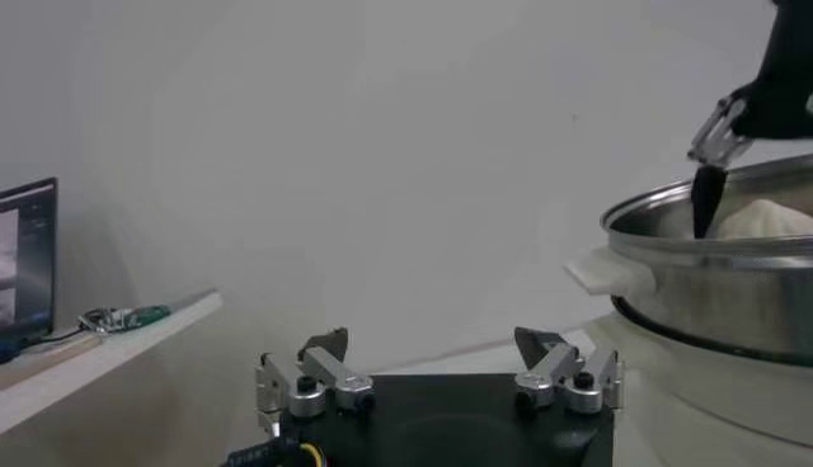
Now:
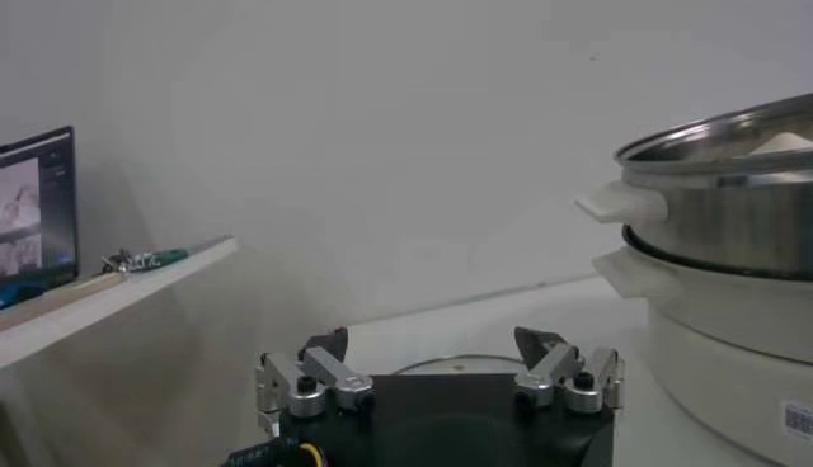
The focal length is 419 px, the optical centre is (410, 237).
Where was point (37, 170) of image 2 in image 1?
[17, 222]
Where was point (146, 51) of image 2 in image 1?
[137, 105]
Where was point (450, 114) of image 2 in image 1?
[438, 169]
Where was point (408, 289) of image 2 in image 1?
[397, 343]
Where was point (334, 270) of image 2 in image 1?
[321, 324]
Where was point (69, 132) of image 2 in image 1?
[52, 184]
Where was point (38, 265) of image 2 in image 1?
[10, 322]
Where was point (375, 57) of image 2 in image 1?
[364, 114]
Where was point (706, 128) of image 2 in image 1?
[687, 190]
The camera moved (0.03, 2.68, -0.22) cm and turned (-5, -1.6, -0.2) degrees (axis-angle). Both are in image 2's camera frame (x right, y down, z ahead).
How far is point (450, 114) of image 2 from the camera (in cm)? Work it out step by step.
Match in image 1: (438, 169)
Lens distortion: small
With the camera's turn undone = (438, 169) rotated by (5, 1.6, 0.2) degrees = (451, 131)
Disparity in y = 131 − 114 = 17 px
Pixels from centre = 131 − 237 = -106 px
Depth = (focal length × move down − pixels from centre × move ahead) ÷ disparity = (419 × 2.68 − (-106) × (-0.22)) ÷ 17 = (1122.92 − 23.32) ÷ 17 = 1099.6 ÷ 17 = 64.7 cm
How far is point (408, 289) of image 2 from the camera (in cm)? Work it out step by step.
Match in image 1: (397, 343)
Lens distortion: small
With the camera's turn undone = (397, 343) rotated by (5, 1.6, 0.2) degrees = (409, 305)
Disparity in y = 305 − 289 = 16 px
Pixels from centre = 305 − 237 = 68 px
Depth = (focal length × move down − pixels from centre × move ahead) ÷ disparity = (419 × 2.68 − 68 × (-0.22)) ÷ 16 = (1122.92 − (-14.96)) ÷ 16 = 1137.88 ÷ 16 = 71.1 cm
